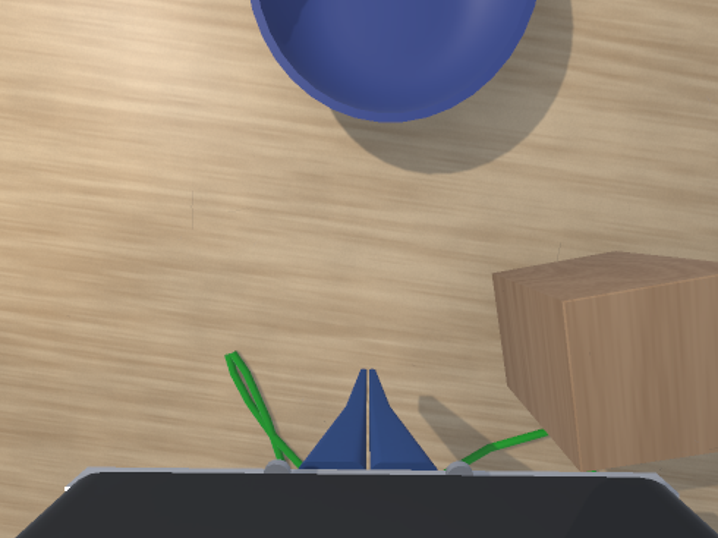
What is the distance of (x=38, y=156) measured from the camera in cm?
13.8

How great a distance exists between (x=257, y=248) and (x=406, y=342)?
0.253ft

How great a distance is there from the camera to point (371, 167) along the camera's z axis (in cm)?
13.3

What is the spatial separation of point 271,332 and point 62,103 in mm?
127

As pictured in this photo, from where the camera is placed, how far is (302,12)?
0.120m

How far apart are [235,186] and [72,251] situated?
78 mm

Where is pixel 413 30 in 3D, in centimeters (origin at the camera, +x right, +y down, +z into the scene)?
(2.1, -9.0, 12.2)

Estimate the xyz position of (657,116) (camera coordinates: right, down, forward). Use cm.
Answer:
(11.9, -6.1, 12.7)

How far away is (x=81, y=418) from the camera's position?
154 millimetres

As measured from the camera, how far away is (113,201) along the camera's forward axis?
0.456 feet

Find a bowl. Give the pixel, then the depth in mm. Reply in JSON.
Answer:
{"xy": [391, 44], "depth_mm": 123}

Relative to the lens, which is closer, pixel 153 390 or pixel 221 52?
pixel 221 52

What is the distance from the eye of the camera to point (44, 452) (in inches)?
6.17

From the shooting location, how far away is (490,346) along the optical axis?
0.142 m

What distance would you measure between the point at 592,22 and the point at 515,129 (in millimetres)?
48

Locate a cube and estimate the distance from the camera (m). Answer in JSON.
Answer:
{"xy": [624, 355], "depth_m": 0.087}

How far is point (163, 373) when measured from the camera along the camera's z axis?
149 mm

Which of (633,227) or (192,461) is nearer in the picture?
(633,227)
